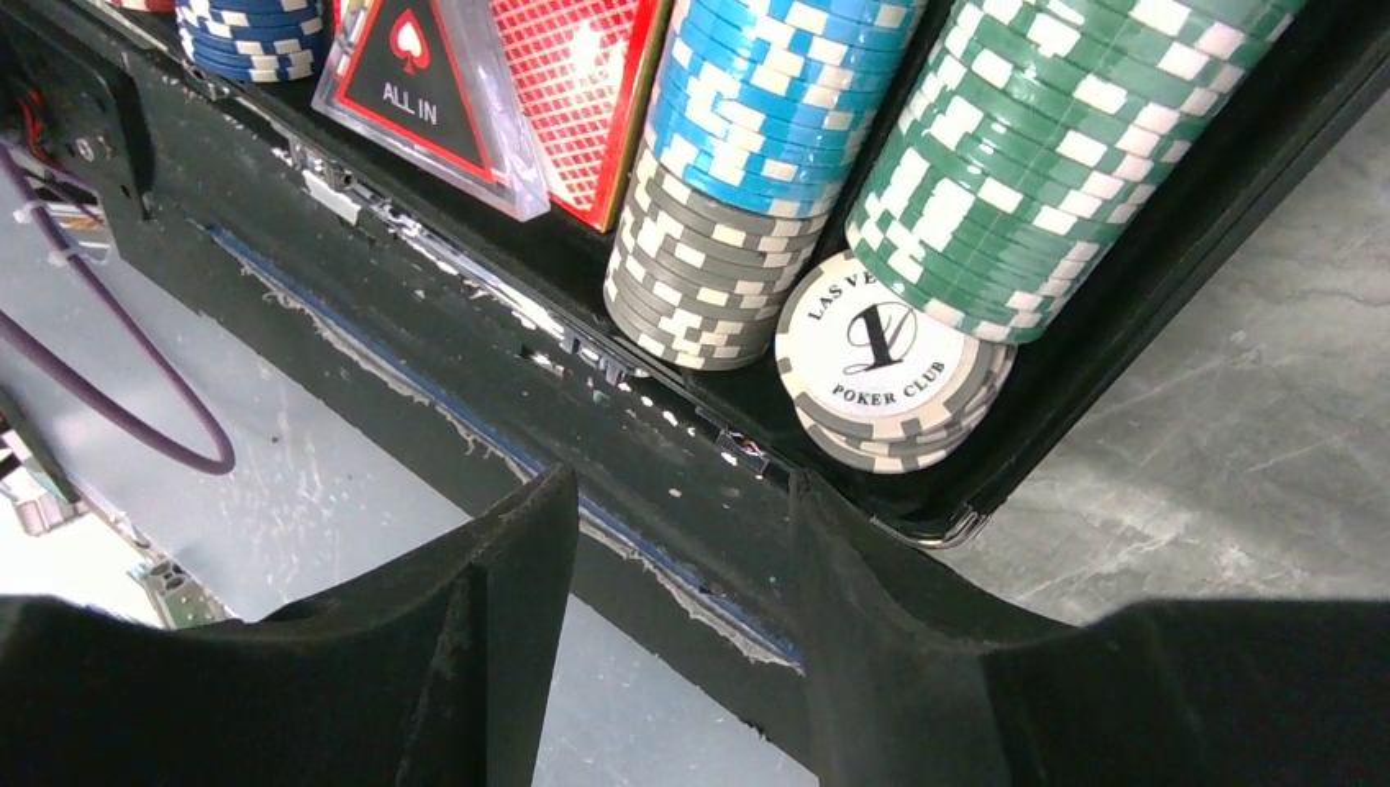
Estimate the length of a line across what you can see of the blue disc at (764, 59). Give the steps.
Physical size ≈ 3.5 cm
Edge pixels: (676, 33), (880, 94)
Size in the image = sqrt((880 - 676)^2 + (94 - 33)^2) = 213 px
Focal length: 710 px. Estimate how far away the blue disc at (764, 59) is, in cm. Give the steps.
Distance = focal length * physical size / size in the image = 710 * 3.5 / 213 = 11.7 cm
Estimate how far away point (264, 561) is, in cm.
49.9
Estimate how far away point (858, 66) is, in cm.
11.0
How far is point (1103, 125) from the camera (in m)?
0.091
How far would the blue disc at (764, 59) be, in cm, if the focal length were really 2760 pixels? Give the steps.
Distance = focal length * physical size / size in the image = 2760 * 3.5 / 213 = 45.4 cm
